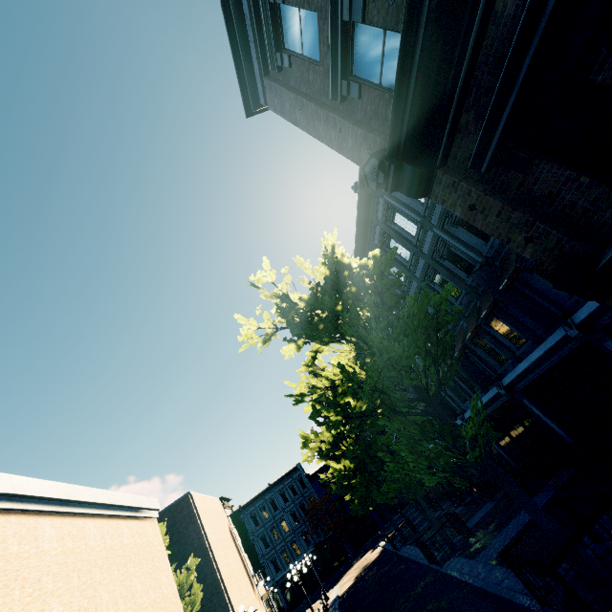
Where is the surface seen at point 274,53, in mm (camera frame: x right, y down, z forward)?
(-873, -7103, 8594)

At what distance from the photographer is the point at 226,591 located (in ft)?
67.3

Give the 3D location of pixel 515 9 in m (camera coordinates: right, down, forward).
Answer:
(2.80, -3.96, 4.08)

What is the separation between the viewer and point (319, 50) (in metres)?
7.34

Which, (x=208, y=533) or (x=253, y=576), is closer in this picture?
(x=208, y=533)

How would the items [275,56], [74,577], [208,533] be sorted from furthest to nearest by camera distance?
[208,533]
[74,577]
[275,56]

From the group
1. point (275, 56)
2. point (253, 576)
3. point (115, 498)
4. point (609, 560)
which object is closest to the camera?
point (609, 560)

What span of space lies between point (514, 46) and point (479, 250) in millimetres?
8296

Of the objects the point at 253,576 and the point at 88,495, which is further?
the point at 253,576

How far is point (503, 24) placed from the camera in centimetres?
427

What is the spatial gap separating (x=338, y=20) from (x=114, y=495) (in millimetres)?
19211

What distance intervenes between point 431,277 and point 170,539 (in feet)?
83.4

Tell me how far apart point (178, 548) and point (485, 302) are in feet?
84.7

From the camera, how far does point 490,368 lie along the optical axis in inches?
546

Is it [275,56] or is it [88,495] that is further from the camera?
[88,495]

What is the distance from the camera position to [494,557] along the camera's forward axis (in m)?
10.3

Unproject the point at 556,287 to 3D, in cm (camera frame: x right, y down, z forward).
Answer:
(397, -30, 486)

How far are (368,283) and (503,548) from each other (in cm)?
1033

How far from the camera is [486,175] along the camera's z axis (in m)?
5.54

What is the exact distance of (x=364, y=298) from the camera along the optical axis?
343 inches

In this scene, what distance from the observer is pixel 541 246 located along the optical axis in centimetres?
509

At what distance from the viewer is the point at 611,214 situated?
4.31 meters

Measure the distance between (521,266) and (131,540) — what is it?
19.8 meters
